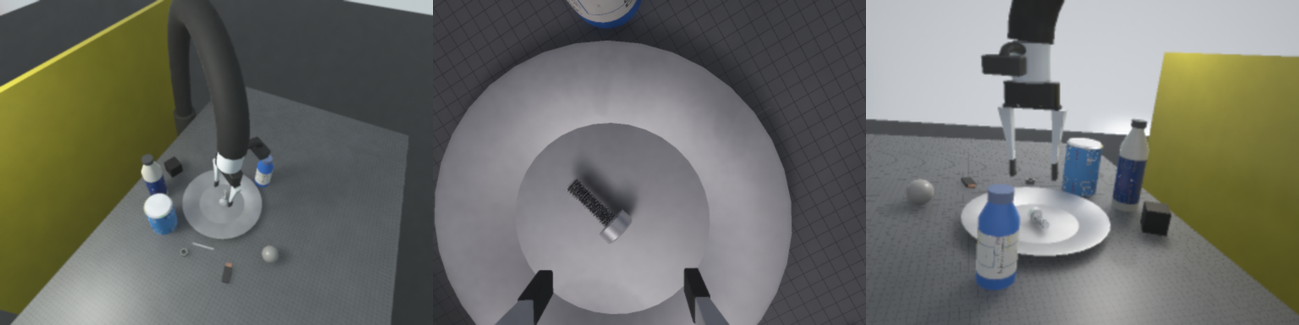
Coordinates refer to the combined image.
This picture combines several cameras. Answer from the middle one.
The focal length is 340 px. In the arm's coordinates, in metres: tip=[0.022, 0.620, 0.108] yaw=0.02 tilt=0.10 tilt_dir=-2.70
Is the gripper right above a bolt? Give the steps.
Bolt: pixel (606, 217)
Where the gripper would land: (634, 233)
Error right in the image ≈ -0.017 m
Error up in the image ≈ 0.015 m
Image right, in the arm's axes = (cos(yaw), sin(yaw)) = (cos(0.02), sin(0.02)) = (1.000, 0.020)
Image up, in the arm's axes = (-sin(yaw), cos(yaw)) = (-0.020, 1.000)
Move = error right · image right + error up · image up = -0.017 · (1.000, 0.020) + 0.015 · (-0.020, 1.000) = (-0.017, 0.015) m
Target = tip + move = (0.022, 0.620) + (-0.017, 0.015) = (0.005, 0.635) m
Distance to move = √((-0.017)² + 0.015²) = 0.023 m
Lined up (within 0.02 m)? 0.023 ≥ 0.02, so no
